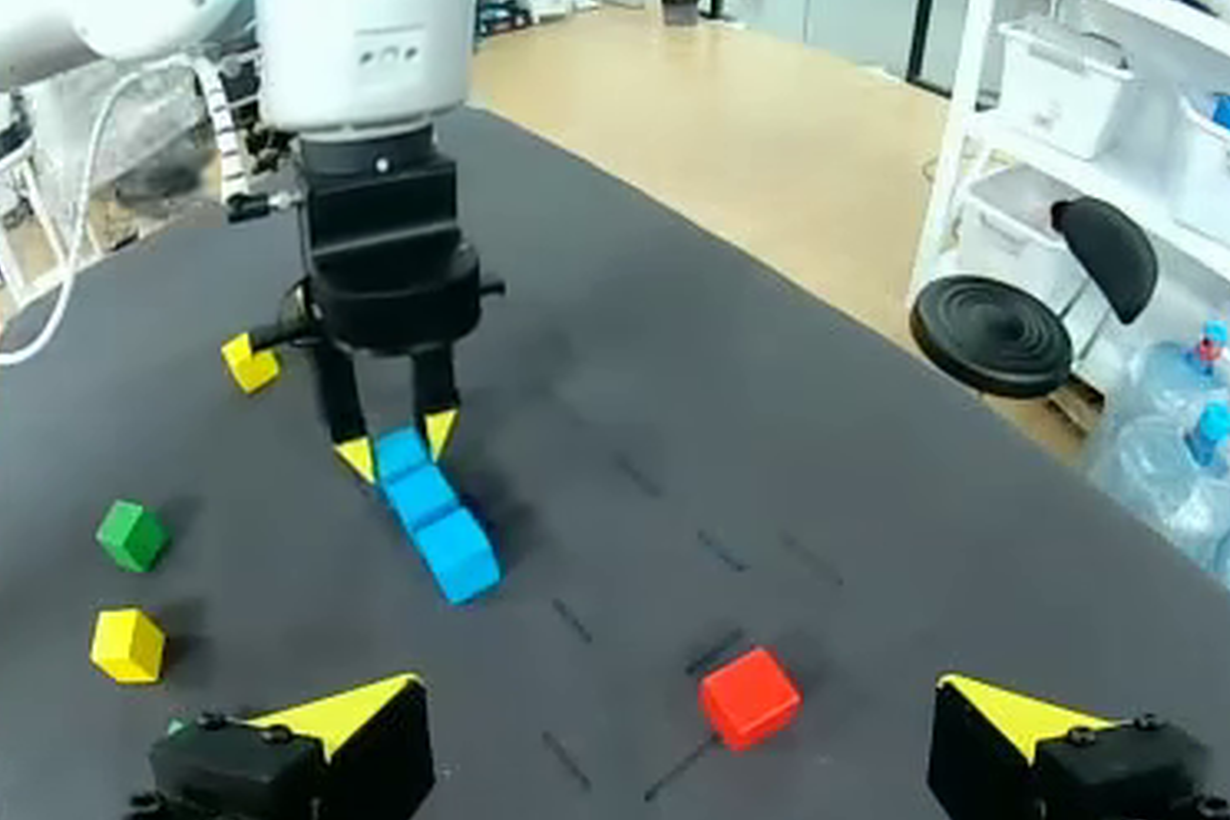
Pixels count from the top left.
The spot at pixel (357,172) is 193 millimetres above the table.
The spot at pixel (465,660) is 0 millimetres above the table.
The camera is 303 millimetres above the table.
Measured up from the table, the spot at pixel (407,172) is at 189 millimetres.
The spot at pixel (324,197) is 190 millimetres above the table.
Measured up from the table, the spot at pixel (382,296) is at 155 millimetres.
